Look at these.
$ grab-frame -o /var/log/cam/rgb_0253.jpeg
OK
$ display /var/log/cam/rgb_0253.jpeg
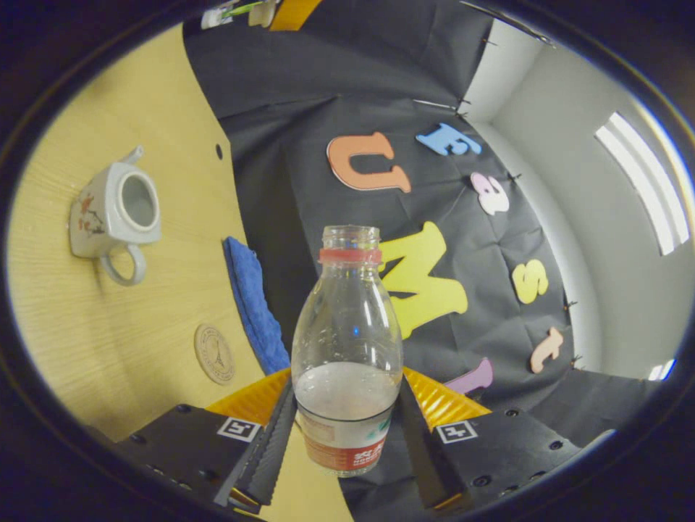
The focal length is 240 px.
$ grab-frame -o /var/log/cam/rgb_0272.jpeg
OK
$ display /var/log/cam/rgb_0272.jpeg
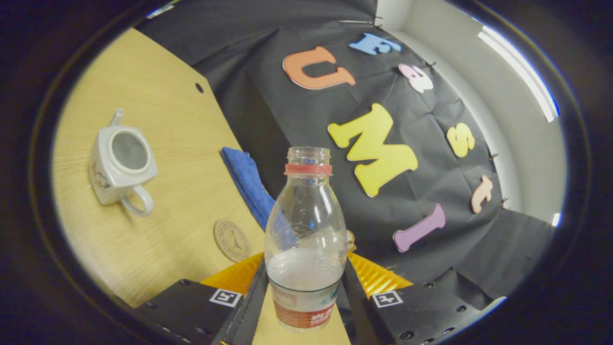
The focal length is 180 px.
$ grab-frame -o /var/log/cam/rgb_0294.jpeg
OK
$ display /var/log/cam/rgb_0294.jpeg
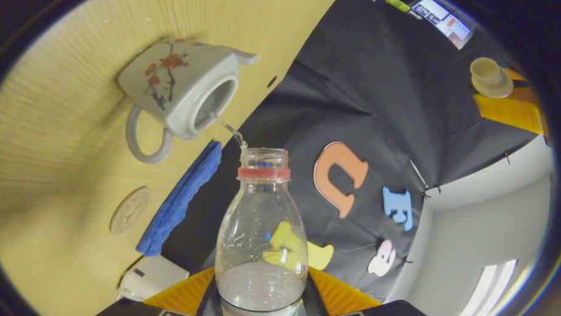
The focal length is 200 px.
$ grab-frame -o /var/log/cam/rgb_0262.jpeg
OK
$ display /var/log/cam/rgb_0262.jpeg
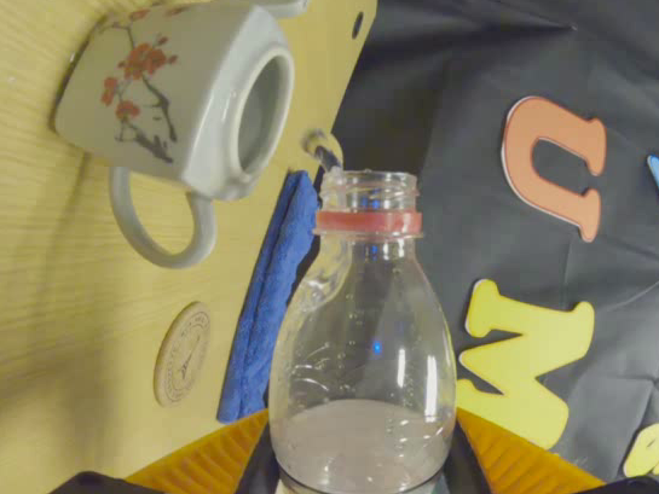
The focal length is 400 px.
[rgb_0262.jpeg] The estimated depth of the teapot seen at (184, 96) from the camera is 9 cm.
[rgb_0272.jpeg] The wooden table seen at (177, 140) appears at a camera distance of 31 cm.
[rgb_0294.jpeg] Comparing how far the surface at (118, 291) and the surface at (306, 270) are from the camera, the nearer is the surface at (306, 270).
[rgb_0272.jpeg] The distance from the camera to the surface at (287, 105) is 71 cm.
